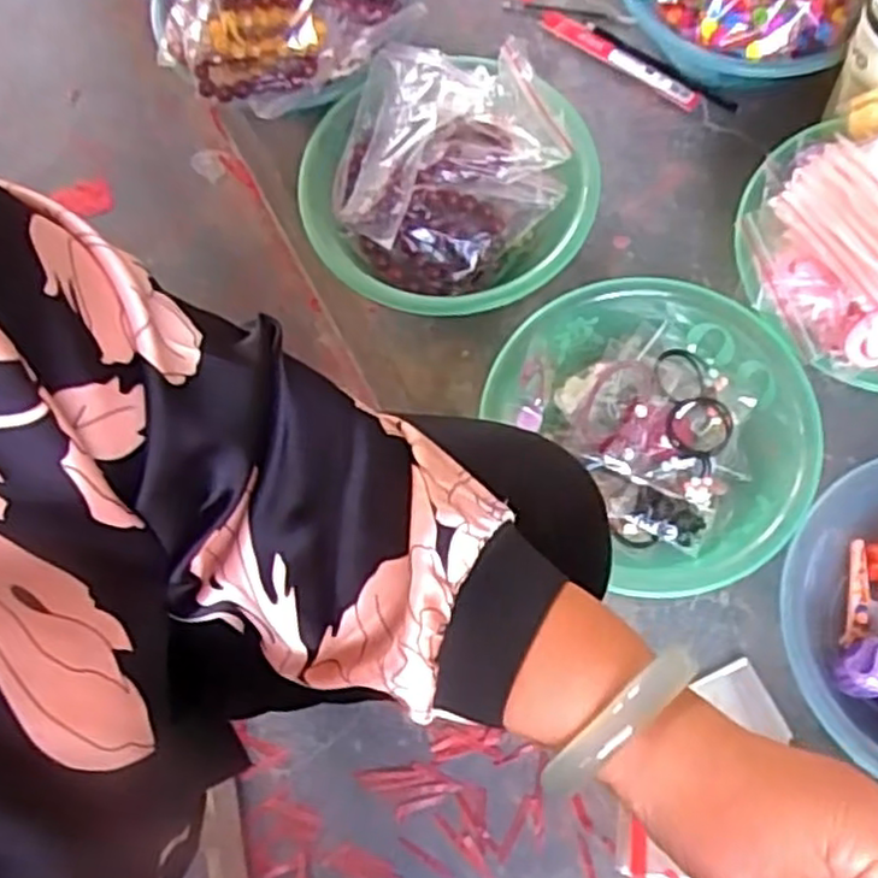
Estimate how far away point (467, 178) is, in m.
0.64
